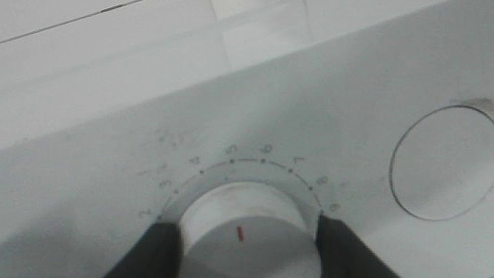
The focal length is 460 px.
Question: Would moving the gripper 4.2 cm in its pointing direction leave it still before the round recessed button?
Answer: no

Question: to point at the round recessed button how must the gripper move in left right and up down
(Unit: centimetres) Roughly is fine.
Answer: right: 6; up: 2

